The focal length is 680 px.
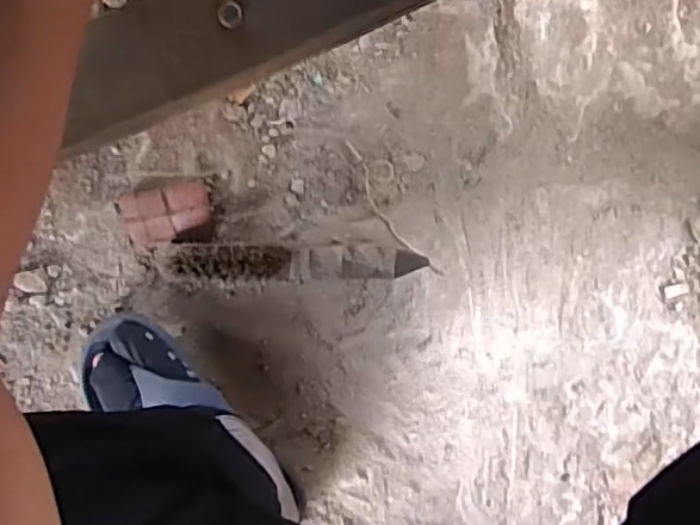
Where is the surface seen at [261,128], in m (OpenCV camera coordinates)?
(-0.083, -0.124, 0.624)

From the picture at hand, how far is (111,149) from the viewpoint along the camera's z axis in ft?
2.004

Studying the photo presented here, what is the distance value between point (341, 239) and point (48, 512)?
0.471 m

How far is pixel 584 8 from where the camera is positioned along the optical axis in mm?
621

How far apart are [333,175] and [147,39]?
284 millimetres

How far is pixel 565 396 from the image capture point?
666mm

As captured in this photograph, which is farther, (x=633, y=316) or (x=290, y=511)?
(x=633, y=316)

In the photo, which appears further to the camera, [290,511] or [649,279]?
[649,279]

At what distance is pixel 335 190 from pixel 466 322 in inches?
6.96

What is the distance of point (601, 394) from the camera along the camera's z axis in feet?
2.178

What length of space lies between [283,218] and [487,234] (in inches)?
7.56

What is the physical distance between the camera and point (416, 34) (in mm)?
616

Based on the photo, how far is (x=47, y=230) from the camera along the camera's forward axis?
0.614 metres

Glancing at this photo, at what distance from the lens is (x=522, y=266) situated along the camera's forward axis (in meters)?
0.653

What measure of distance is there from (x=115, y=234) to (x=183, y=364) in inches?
5.44

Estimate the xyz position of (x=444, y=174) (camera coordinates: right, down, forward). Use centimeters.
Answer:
(8.6, -8.1, 63.9)

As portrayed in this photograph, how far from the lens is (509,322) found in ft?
2.165

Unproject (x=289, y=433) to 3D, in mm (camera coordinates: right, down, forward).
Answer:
(-60, 166, 653)

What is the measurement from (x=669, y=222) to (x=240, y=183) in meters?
0.397

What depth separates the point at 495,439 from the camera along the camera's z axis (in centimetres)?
66.7
